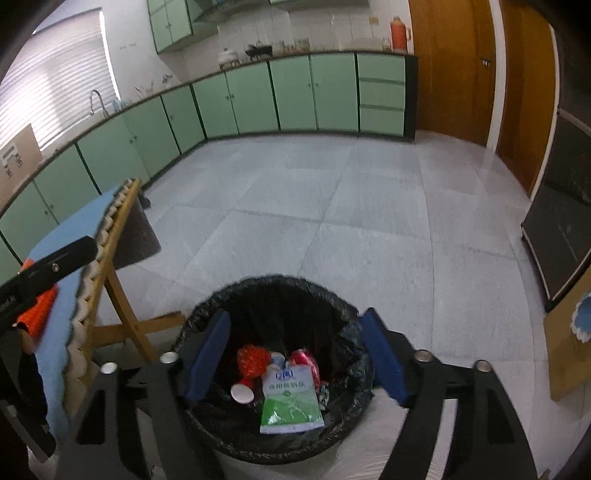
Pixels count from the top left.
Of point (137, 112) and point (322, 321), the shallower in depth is point (322, 321).
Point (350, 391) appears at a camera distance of 29 cm.
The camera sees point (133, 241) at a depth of 53 cm.
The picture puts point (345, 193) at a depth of 113 cm.
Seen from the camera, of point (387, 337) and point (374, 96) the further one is point (374, 96).
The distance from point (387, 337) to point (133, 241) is 67 cm.
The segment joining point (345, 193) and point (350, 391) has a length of 100 cm.
